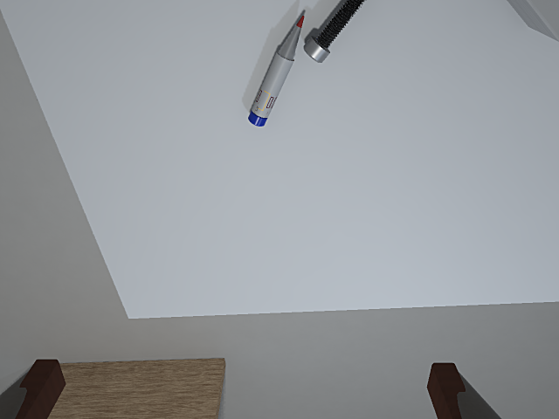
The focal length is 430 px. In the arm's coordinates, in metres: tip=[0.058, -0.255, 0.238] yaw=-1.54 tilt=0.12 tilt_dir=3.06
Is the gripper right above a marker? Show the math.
Marker: pixel (275, 78)
Spot straight below the gripper: (276, 69)
Offset right in the image ≈ 0.000 m
Offset up in the image ≈ -0.006 m
Image right, in the arm's axes = (cos(yaw), sin(yaw)) = (cos(-1.54), sin(-1.54)) = (0.031, -1.000)
Image up, in the arm's axes = (-sin(yaw), cos(yaw)) = (1.000, 0.031)
Move = offset right × image right + offset up × image up = 0.000 × (0.031, -1.000) + (-0.006) × (1.000, 0.031) = (-0.006, 0.000) m
New position = tip + move = (0.058, -0.255) + (-0.006, 0.000) = (0.052, -0.255) m
Distance to move = √((-0.006)² + 0.000²) = 0.006 m
Lined up (within 0.02 m)? 0.006 < 0.02, so yes
